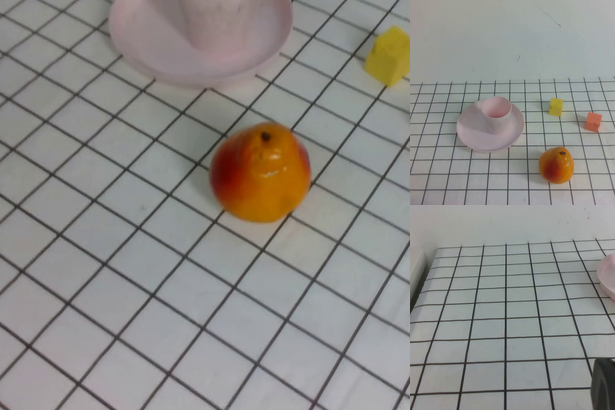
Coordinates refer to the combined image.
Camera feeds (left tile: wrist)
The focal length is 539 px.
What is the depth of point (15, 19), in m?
0.58
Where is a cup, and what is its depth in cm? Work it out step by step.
Location: (210, 6)
Edge pixels: (184, 18), (250, 18)
Size in pixels = 250 - 184 = 66 px
Actual size ~ 6.3 cm
Distance = focal length * actual size / size in pixels = 539 * 6.3 / 66 = 51.4 cm
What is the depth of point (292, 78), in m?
0.55
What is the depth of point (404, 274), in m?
0.44
